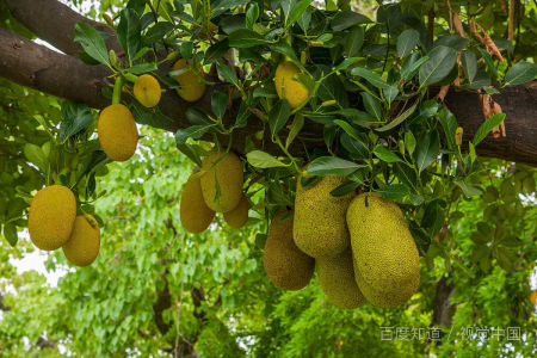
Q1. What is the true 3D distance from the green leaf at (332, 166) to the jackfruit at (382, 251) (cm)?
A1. 29 centimeters

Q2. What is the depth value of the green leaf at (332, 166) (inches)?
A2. 106 inches

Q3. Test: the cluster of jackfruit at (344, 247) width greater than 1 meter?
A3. nope

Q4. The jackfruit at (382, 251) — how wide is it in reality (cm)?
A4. 18 centimeters

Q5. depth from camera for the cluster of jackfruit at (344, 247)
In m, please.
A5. 2.84 meters

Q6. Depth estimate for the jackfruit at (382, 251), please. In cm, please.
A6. 264 centimeters

